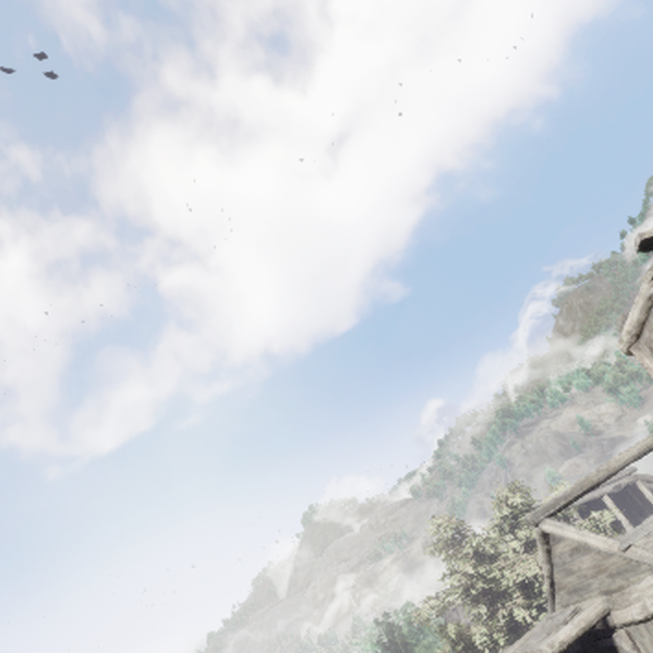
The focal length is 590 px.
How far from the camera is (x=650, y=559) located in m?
15.6

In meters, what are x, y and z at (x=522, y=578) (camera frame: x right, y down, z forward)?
(8.38, 11.40, 27.65)

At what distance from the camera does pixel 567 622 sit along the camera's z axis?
1940cm

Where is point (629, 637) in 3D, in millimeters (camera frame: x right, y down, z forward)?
(8121, 8709, 17557)

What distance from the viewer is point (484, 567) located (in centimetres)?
3121

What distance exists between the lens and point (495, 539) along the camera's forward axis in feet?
104

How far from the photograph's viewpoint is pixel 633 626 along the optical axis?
56.9 feet

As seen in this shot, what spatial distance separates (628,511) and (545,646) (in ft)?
84.3

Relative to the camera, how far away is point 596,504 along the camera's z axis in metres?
40.1

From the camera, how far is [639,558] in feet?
52.3

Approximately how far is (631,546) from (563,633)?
11.6 ft

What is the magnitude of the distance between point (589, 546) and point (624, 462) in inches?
150

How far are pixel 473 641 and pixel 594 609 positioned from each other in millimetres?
14031

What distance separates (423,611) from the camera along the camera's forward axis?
3126 centimetres

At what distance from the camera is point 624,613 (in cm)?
1740

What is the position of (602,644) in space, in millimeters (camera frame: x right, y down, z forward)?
(7994, 9668, 18896)
